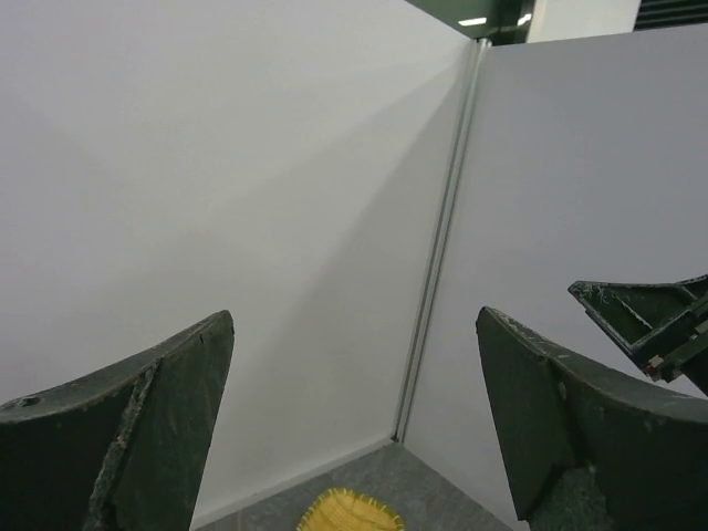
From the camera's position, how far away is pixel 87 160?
1.690ft

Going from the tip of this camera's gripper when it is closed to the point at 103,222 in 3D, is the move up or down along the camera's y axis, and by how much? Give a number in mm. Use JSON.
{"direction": "up", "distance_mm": 74}

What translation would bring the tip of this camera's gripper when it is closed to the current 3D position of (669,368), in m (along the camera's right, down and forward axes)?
(0.253, 0.064, 0.200)

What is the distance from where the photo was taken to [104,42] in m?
0.494

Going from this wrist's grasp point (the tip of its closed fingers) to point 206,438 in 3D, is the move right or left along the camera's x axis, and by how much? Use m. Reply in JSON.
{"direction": "left", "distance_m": 0.043}

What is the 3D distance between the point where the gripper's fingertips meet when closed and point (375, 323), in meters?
0.809

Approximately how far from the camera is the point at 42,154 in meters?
0.484

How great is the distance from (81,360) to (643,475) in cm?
66.0

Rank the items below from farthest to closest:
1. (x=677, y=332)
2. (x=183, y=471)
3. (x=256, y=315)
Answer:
(x=256, y=315)
(x=677, y=332)
(x=183, y=471)

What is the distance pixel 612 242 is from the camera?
29.39 inches

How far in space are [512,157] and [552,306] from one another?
30.8cm

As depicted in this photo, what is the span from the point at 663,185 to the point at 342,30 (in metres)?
0.575

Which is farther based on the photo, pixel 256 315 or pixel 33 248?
pixel 256 315

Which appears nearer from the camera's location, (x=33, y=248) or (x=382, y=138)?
(x=33, y=248)

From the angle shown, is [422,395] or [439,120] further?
[422,395]

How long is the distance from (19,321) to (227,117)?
0.367 m

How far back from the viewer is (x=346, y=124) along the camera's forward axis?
757 millimetres

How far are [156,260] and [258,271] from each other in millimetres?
164

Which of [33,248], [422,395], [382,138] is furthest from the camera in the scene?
[422,395]

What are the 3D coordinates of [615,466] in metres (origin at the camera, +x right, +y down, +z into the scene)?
(0.041, 0.032, 0.070)

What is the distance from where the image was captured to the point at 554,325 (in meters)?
0.821

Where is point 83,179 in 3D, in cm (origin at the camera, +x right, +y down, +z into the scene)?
(-33.4, -10.5, 51.7)

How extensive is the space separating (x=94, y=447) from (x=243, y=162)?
621 mm

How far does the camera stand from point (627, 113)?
726mm

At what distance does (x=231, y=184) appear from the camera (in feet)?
2.118

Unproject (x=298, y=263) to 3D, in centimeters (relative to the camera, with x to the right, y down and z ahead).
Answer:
(-11.0, -0.5, 76.8)

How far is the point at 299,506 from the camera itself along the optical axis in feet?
2.651
